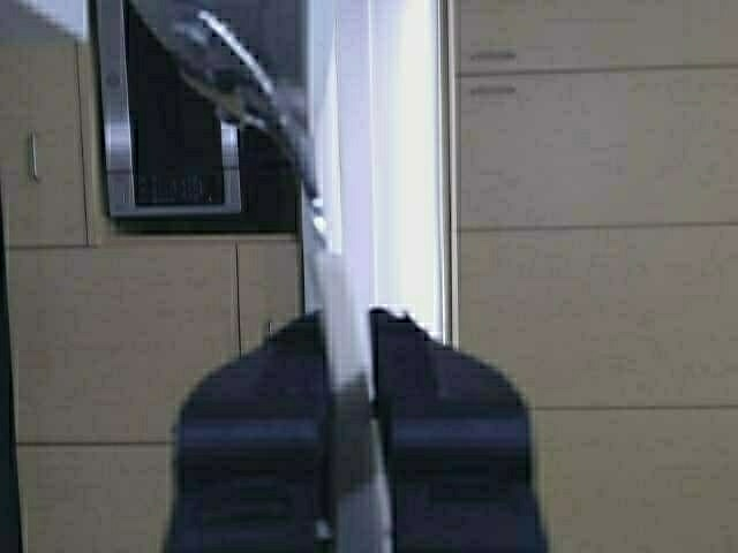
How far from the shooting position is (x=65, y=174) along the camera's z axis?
169.2 cm
